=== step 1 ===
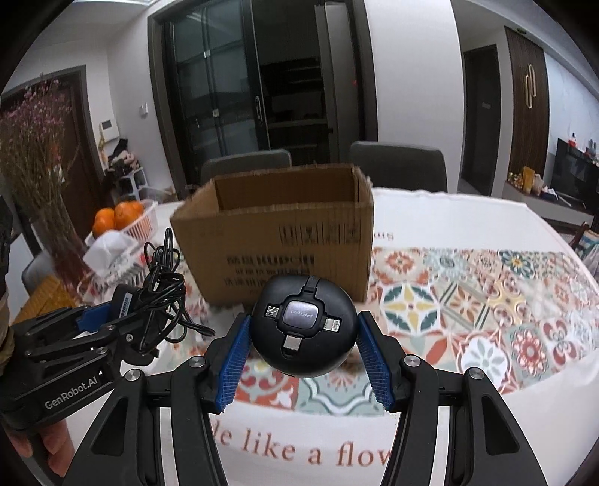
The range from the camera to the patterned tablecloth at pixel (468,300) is 273 mm.
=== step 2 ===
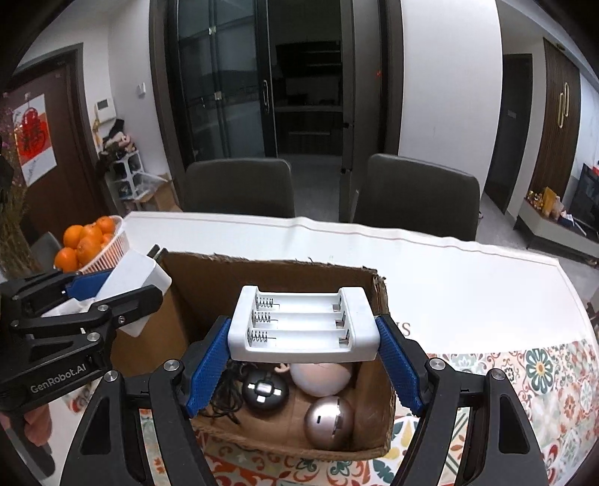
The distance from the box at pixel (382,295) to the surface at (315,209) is 1845 mm.
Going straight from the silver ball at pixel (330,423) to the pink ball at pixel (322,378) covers 51 mm.
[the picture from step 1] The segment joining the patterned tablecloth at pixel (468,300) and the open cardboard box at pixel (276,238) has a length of 287 mm.
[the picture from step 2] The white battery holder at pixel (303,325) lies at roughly 117 mm from the camera.
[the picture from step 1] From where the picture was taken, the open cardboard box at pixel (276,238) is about 234 mm away.
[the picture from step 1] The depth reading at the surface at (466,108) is 2285 mm.
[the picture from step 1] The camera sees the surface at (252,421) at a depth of 187 mm.
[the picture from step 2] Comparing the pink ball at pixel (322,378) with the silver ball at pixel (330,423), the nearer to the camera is the silver ball.
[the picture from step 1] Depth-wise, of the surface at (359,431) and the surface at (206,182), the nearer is the surface at (359,431).
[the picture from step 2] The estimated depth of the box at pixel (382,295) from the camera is 168 mm.
